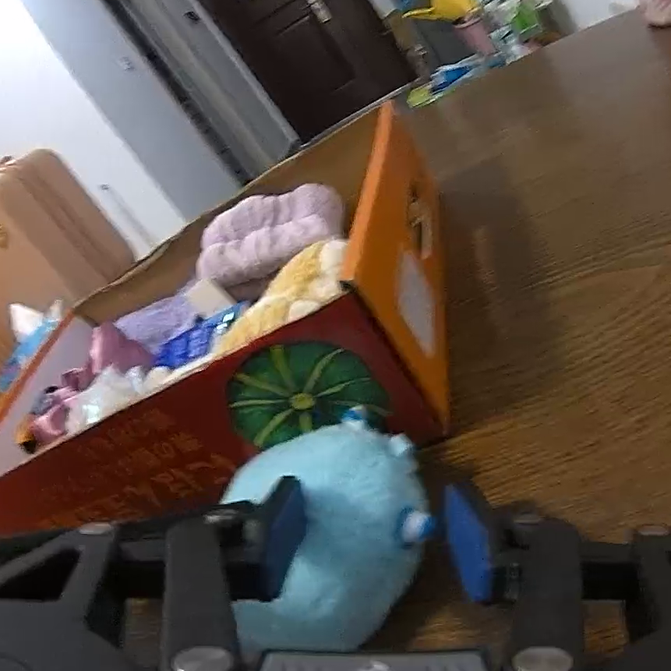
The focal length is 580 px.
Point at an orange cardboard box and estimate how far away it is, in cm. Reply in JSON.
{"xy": [376, 351], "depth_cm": 18.0}
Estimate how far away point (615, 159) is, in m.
0.28
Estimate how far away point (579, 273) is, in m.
0.23
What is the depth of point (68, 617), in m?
0.06
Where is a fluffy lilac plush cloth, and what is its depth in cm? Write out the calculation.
Pixel: (250, 241)
Edge pixels: (197, 272), (337, 192)
Span in the image = √((337 − 197)² + (272 − 192)²) = 161 px
Real span ≈ 10.7 cm
Distance = focal length × real span / span in the image = 580 × 10.7 / 161 = 38.5 cm
